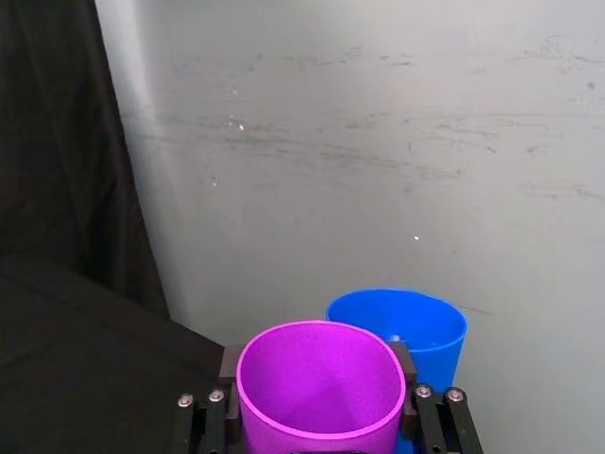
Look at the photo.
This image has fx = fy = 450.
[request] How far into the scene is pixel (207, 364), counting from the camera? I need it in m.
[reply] 0.461
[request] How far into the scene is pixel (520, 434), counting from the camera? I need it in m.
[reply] 0.656
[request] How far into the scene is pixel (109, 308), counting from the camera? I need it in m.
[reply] 0.575
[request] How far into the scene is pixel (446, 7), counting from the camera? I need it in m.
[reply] 0.519
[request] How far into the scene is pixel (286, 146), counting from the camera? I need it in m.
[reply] 0.726
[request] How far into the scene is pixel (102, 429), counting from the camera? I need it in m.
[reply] 0.383
